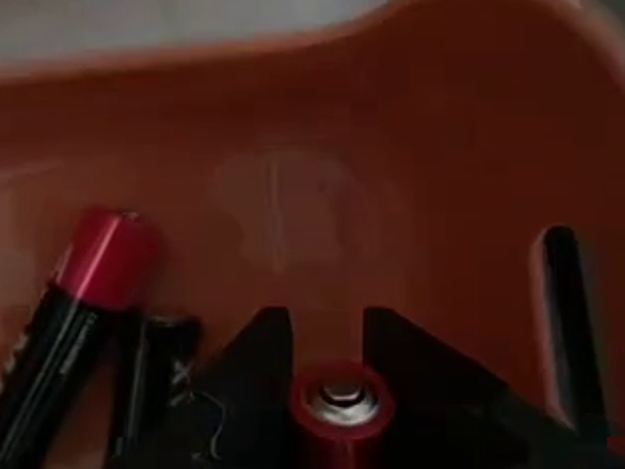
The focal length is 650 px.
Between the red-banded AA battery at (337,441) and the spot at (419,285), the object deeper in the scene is the spot at (419,285).
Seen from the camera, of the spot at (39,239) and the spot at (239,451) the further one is the spot at (39,239).
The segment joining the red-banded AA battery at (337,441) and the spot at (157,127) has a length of 6.9 centimetres.
